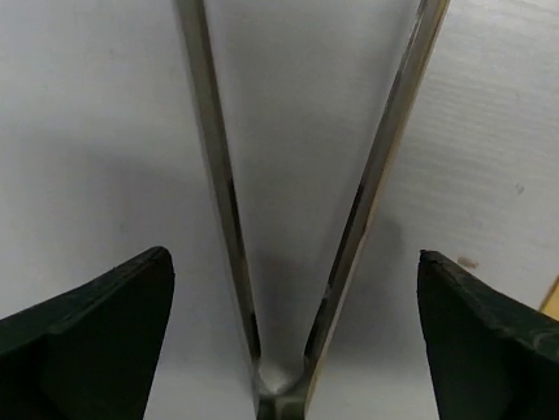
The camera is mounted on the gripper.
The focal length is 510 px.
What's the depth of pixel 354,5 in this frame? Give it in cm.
13.8 cm
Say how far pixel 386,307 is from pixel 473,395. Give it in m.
0.083 m
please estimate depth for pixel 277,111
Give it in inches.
6.0 in
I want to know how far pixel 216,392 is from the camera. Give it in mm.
203 mm
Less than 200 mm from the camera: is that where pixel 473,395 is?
yes
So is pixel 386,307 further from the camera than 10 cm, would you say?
yes
